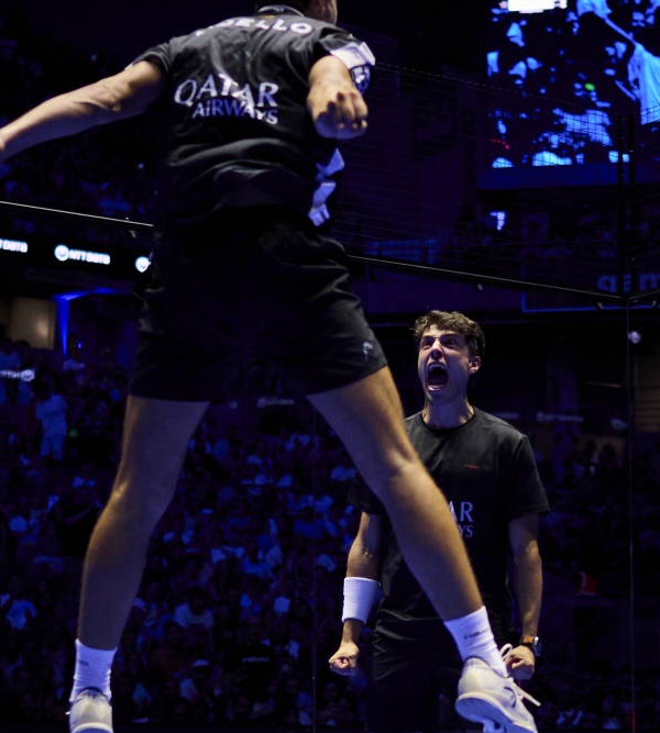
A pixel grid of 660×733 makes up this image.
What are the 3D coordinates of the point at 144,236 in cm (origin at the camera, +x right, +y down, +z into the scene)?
(-93, -65, 764)

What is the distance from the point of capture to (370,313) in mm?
14211

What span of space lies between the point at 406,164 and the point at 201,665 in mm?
5006

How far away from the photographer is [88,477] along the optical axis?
13210mm

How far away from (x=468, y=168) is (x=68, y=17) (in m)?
11.6

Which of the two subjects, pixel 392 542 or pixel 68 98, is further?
pixel 392 542

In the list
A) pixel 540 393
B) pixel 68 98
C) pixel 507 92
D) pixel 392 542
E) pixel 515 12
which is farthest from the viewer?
pixel 515 12

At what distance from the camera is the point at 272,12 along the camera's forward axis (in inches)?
133

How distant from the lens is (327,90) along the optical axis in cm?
298

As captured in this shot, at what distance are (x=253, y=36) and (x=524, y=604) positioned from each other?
204 cm

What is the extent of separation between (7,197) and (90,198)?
184cm

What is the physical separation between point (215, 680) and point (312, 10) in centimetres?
853

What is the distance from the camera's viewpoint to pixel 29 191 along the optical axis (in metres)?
15.8

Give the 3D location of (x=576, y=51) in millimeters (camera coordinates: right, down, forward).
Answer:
(3369, -4302, 20785)

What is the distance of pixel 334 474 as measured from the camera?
36.5 feet

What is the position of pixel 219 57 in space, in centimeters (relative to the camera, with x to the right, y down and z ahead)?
(-24, -66, 324)

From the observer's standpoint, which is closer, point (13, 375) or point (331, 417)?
point (331, 417)

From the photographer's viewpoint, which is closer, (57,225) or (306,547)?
(306,547)

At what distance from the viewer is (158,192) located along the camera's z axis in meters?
3.32

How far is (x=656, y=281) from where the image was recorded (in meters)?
9.31

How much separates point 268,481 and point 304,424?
23.6 inches

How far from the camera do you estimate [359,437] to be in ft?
10.3

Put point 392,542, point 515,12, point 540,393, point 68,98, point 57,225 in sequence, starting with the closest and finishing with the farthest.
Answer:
point 68,98 < point 392,542 < point 540,393 < point 57,225 < point 515,12
